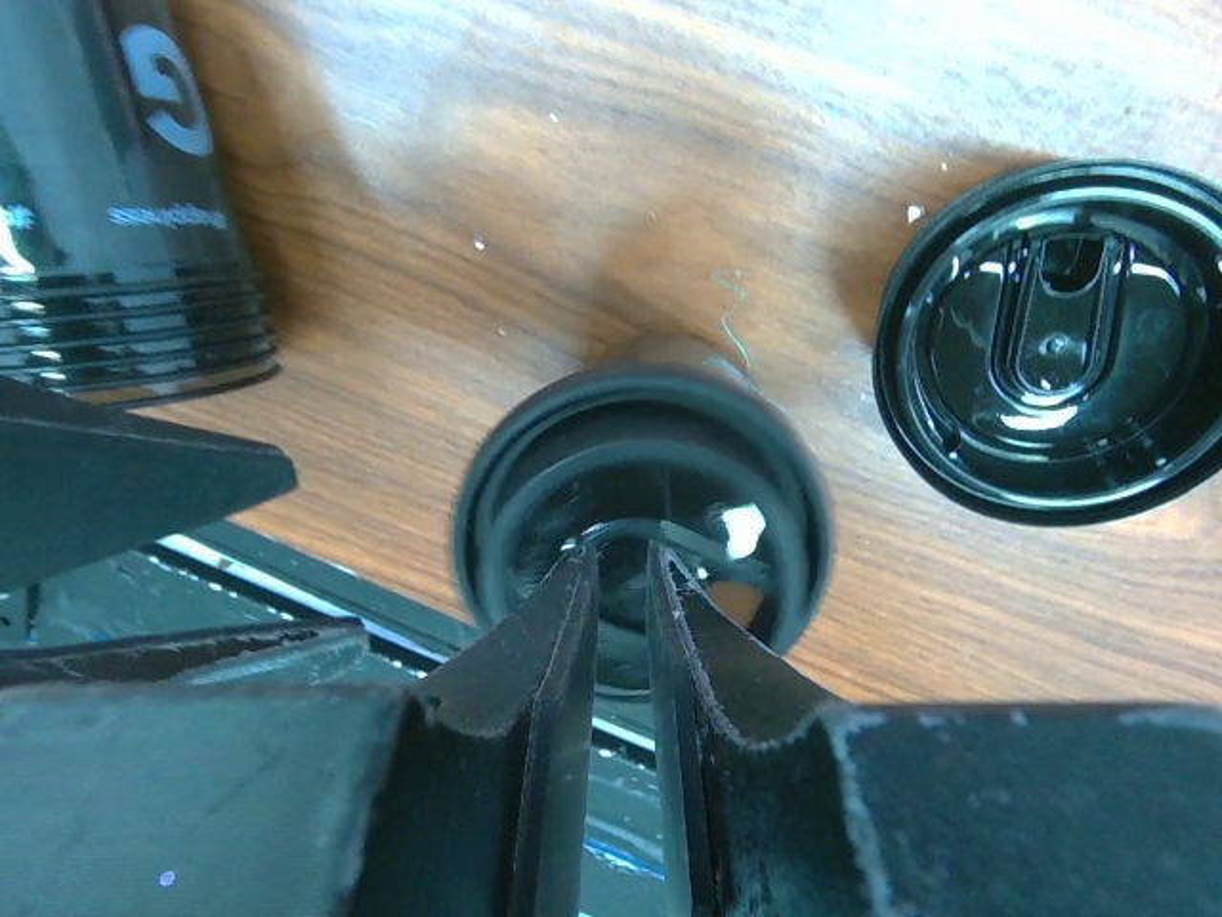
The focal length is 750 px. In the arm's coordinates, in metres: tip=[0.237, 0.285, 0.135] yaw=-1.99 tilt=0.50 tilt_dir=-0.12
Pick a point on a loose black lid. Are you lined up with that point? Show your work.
Loose black lid: pixel (1051, 344)
Going straight down, the gripper lands at: (625, 542)
Gap right in the image ≈ 0.101 m
Gap up in the image ≈ 0.030 m
Image right, in the arm's axes = (cos(yaw), sin(yaw)) = (cos(-1.99), sin(-1.99)) = (-0.407, -0.913)
Image up, in the arm's axes = (-sin(yaw), cos(yaw)) = (0.913, -0.407)
Move = gap right × image right + gap up × image up = 0.101 × (-0.407, -0.913) + 0.030 × (0.913, -0.407) = (-0.014, -0.104) m
Target = tip + move = (0.237, 0.285) + (-0.014, -0.104) = (0.223, 0.181) m
Length of the move = √((-0.014)² + (-0.104)²) = 0.105 m
Lined up (within 0.02 m)? 0.105 ≥ 0.02, so no
